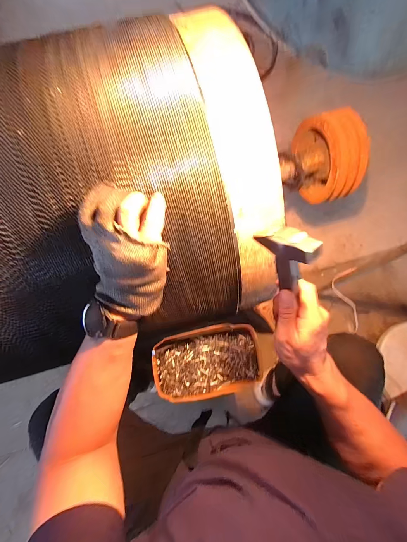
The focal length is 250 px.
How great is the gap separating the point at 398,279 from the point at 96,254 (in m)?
1.084

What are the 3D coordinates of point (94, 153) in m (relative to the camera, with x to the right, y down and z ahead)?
(-0.135, -0.146, 0.305)

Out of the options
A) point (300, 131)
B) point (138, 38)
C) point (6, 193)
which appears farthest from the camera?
point (300, 131)

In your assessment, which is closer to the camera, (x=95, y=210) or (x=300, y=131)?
(x=95, y=210)

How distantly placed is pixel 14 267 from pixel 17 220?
6.2 cm

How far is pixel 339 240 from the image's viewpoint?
1.045m

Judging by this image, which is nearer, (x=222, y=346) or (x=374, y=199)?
(x=222, y=346)

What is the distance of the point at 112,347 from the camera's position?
12.29 inches

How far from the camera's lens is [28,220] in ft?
1.006

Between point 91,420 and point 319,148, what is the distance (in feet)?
2.381

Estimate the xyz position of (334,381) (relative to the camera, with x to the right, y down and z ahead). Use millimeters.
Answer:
(177, 149, 331)

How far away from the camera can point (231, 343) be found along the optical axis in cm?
50.6

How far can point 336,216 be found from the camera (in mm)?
1040

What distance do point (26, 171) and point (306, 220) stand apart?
102.4cm

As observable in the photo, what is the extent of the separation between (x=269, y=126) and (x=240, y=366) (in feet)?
1.386

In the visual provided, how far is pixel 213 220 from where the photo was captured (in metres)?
0.347

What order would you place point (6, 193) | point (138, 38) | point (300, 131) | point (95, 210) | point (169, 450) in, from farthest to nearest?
point (300, 131), point (169, 450), point (138, 38), point (6, 193), point (95, 210)

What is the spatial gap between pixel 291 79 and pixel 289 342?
1631 millimetres

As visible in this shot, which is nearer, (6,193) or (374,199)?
(6,193)

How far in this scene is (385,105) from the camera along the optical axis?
1.229 metres

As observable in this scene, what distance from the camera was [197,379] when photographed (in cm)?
48.7

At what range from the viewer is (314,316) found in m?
0.313

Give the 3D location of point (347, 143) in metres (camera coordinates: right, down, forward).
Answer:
(0.325, -0.289, 0.556)
